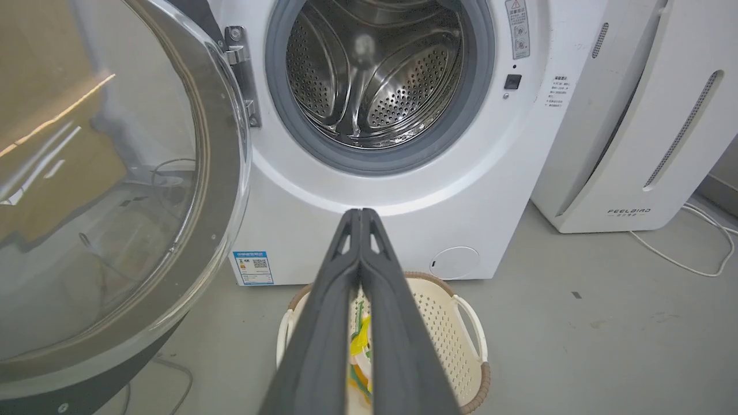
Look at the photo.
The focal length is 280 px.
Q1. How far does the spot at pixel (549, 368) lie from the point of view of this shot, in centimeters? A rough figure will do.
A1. Around 53 centimeters.

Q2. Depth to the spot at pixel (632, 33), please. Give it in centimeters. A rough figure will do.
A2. Around 57 centimeters.

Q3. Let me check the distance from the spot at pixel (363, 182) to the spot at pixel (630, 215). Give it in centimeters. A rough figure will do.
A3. Around 85 centimeters.

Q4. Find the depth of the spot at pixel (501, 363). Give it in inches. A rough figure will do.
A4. Around 21 inches.

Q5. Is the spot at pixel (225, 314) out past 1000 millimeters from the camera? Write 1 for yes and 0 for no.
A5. 0

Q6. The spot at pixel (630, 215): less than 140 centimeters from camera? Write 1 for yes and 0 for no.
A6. 1

